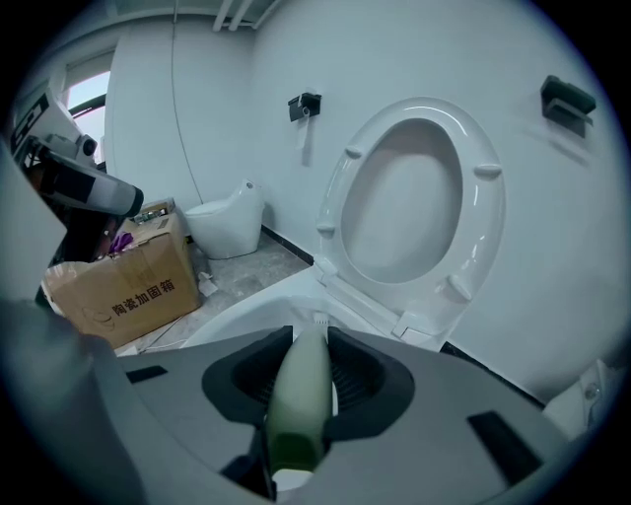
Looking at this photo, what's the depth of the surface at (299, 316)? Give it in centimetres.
38.4 centimeters
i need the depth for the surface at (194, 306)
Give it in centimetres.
69.0 centimeters
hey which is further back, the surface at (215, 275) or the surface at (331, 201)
The surface at (215, 275)
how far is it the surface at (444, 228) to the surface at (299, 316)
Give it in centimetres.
38.1 centimeters
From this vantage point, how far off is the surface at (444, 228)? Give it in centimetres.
20.6 centimeters
